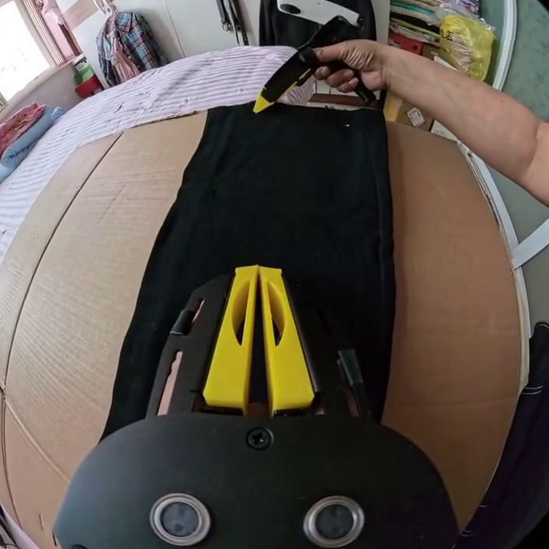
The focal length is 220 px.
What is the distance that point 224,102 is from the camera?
22.07 inches

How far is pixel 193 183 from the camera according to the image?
0.356m

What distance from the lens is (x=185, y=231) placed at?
0.317 meters

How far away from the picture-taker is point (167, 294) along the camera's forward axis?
0.280 metres

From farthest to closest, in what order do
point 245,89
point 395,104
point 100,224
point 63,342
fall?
point 395,104 > point 245,89 > point 100,224 > point 63,342

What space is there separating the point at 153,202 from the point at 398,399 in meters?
0.520

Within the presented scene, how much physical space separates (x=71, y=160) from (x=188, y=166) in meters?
0.716

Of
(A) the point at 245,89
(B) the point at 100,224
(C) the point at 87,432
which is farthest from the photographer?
(A) the point at 245,89

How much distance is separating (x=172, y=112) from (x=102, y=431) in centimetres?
90.2

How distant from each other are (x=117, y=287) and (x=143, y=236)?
103 millimetres

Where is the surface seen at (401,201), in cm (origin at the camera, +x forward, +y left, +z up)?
(34.0, -22.5, 12.6)

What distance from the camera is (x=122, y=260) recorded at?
0.331m

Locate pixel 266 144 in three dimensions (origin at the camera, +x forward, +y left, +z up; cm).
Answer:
(38.6, 1.0, 25.5)

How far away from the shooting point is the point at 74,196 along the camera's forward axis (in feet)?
1.454

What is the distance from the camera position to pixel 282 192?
13.20 inches

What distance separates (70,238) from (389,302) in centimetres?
65.7

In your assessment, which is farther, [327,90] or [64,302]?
[327,90]

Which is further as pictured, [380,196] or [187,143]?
[187,143]

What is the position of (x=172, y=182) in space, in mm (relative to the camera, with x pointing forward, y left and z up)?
(390, 204, 187)

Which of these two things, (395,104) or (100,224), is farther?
(395,104)

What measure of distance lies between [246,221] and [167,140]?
394 millimetres

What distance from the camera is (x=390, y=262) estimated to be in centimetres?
27.2

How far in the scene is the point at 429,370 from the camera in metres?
0.238
